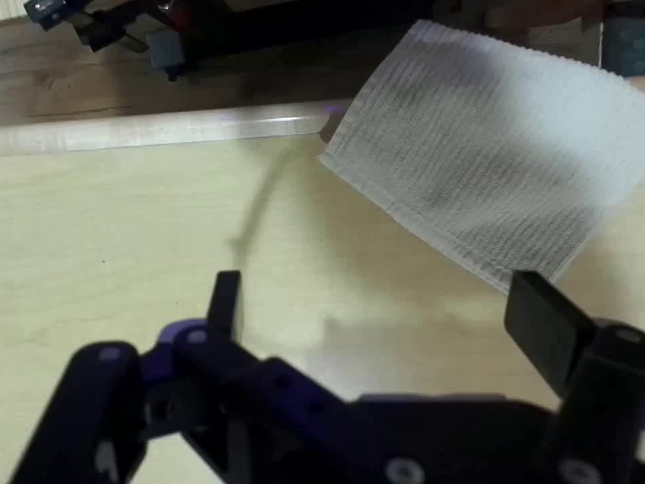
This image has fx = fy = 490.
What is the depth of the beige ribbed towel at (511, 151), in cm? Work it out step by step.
Real span ~ 21.1 cm
Edges: (381, 64), (604, 214)
Apparent span = sqrt((604 - 381)**2 + (214 - 64)**2) = 269 px
Distance = focal length * real span / apparent span = 490 * 21.1 / 269 = 38.4 cm
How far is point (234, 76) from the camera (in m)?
1.128
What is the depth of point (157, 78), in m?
1.151
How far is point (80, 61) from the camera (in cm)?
116.0
